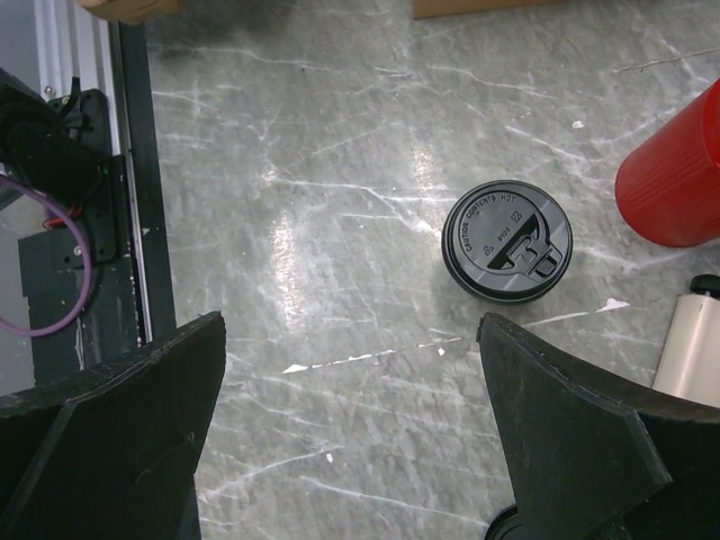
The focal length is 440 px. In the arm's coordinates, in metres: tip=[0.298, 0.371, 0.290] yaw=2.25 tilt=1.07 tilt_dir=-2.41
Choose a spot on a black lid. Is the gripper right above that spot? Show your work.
Black lid: at (506, 233)
Going straight down, the gripper lands at: (398, 341)
Error right in the picture ≈ 0.083 m
Error up in the picture ≈ 0.071 m
Picture right, in the arm's axes = (cos(yaw), sin(yaw)) = (cos(2.25), sin(2.25)) = (-0.628, 0.778)
Picture up, in the arm's axes = (-sin(yaw), cos(yaw)) = (-0.778, -0.628)
Move = error right × picture right + error up × picture up = 0.083 × (-0.628, 0.778) + 0.071 × (-0.778, -0.628) = (-0.107, 0.020) m
New position = tip + move = (0.298, 0.371) + (-0.107, 0.020) = (0.191, 0.391) m
Distance to move = √((-0.107)² + 0.020²) = 0.109 m
Lined up (within 0.02 m)? 0.109 ≥ 0.02, so no
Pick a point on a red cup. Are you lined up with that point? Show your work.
Red cup: at (668, 179)
Going straight down, the gripper lands at: (398, 341)
Error right in the picture ≈ 0.213 m
Error up in the picture ≈ 0.119 m
Picture right, in the arm's axes = (cos(yaw), sin(yaw)) = (cos(2.25), sin(2.25)) = (-0.628, 0.778)
Picture up, in the arm's axes = (-sin(yaw), cos(yaw)) = (-0.778, -0.628)
Move = error right × picture right + error up × picture up = 0.213 × (-0.628, 0.778) + 0.119 × (-0.778, -0.628) = (-0.226, 0.091) m
New position = tip + move = (0.298, 0.371) + (-0.226, 0.091) = (0.072, 0.462) m
Distance to move = √((-0.226)² + 0.091²) = 0.244 m
Lined up (within 0.02 m)? 0.244 ≥ 0.02, so no
